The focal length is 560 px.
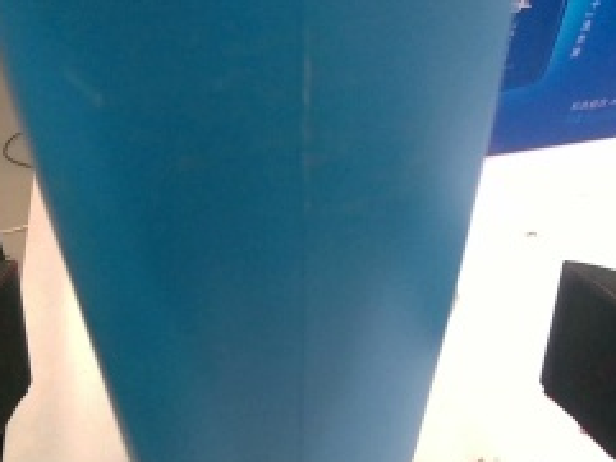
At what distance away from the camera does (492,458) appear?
7.50 inches

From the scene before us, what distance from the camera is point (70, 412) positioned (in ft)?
0.589

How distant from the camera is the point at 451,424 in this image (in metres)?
0.199

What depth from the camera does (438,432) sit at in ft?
0.643

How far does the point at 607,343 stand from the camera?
8.5 centimetres

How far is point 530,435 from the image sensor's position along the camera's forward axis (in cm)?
19.7
